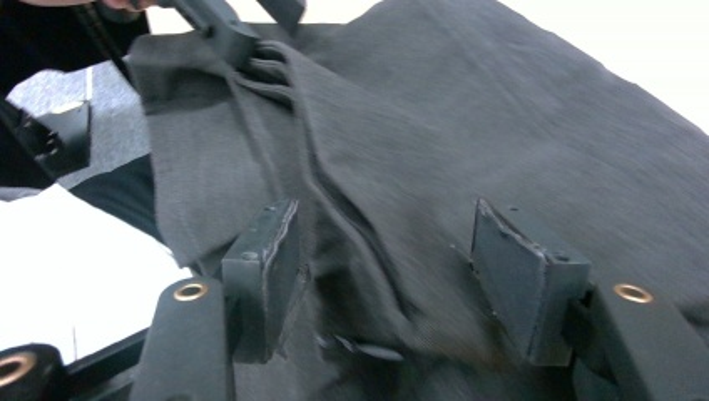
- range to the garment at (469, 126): 185 millimeters
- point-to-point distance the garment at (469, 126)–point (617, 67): 125 millimeters
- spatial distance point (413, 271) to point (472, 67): 131 millimeters
